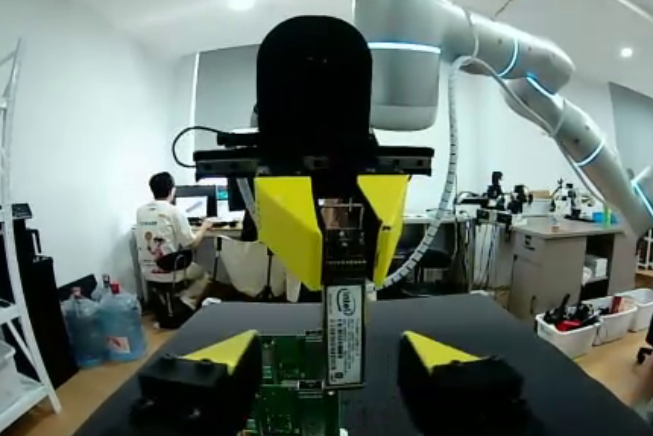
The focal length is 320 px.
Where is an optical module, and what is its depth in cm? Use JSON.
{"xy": [343, 334], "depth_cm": 9.7}
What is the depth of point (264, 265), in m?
1.753
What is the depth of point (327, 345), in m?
0.097
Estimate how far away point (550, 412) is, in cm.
26.5
